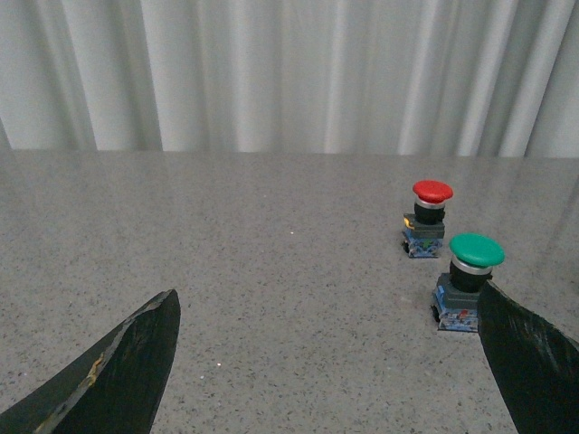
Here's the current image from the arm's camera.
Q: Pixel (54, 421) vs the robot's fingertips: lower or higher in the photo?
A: In the photo, pixel (54, 421) appears lower than the robot's fingertips.
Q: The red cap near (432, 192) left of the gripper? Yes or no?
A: No
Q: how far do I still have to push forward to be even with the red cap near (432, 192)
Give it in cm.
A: Something like 24.3 cm.
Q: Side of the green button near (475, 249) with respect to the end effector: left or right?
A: Hmm, right.
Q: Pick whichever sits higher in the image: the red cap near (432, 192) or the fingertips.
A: In the image, the red cap near (432, 192) appears higher than the fingertips.
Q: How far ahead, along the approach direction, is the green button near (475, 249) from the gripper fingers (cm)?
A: The green button near (475, 249): 14.4 cm.
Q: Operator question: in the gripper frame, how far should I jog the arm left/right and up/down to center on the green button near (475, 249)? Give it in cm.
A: It's 13.0 cm right and 8.1 cm down in the gripper's frame.
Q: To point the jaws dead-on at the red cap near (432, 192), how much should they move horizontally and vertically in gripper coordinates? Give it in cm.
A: To center the red cap near (432, 192) on the tool axis, the gripper moves 13.2 cm right and 8.2 cm down.
